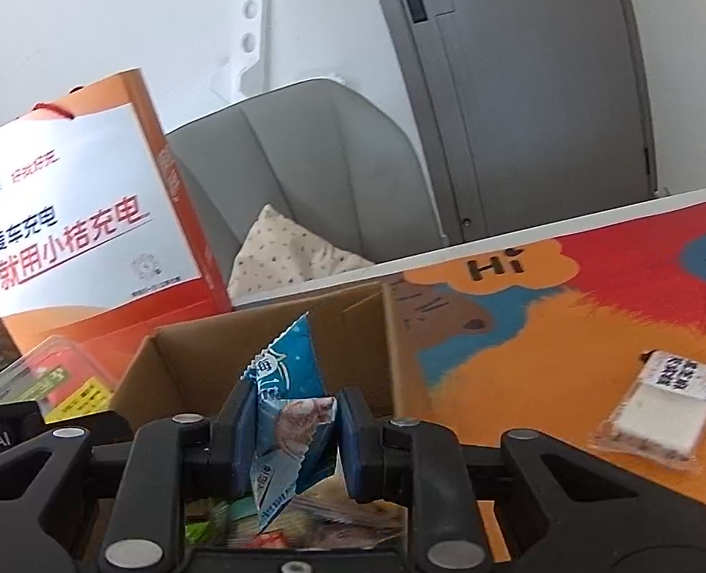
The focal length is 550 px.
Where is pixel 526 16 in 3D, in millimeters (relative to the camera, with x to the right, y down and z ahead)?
(608, -902, 1639)

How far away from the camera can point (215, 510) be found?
261 millimetres

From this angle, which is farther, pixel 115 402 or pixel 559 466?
pixel 115 402

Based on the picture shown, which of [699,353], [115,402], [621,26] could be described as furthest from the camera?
[621,26]

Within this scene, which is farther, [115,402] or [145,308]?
[145,308]

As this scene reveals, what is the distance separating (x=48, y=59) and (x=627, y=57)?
7.177 ft

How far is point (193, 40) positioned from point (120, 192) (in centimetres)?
160.6

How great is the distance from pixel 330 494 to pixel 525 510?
173 millimetres

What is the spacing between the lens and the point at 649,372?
0.282 meters

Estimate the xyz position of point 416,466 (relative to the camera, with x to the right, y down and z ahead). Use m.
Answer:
(0.011, 0.029, 0.085)

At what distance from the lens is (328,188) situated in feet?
3.179

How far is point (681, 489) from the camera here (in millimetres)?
238

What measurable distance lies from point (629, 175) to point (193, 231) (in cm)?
187.6

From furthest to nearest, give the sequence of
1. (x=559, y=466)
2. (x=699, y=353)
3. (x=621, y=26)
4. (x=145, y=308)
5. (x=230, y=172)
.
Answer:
(x=621, y=26) > (x=230, y=172) > (x=145, y=308) > (x=699, y=353) > (x=559, y=466)

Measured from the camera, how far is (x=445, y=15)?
1.668 m

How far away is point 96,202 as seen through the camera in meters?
0.411

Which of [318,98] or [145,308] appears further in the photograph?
[318,98]

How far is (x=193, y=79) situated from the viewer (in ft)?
5.984

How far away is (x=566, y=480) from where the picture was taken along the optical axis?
8.3 centimetres

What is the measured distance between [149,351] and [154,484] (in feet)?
0.872

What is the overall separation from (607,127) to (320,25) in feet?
3.567

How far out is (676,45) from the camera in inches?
52.63

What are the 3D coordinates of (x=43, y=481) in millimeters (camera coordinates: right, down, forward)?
(-45, 29, 68)
